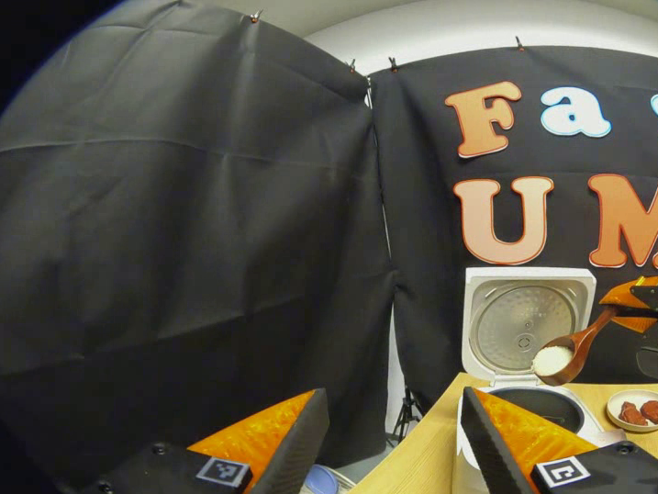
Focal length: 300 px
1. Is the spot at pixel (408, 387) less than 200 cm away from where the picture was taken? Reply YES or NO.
YES
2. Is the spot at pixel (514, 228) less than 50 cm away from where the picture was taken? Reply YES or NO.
NO
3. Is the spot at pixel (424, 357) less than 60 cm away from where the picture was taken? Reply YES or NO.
NO
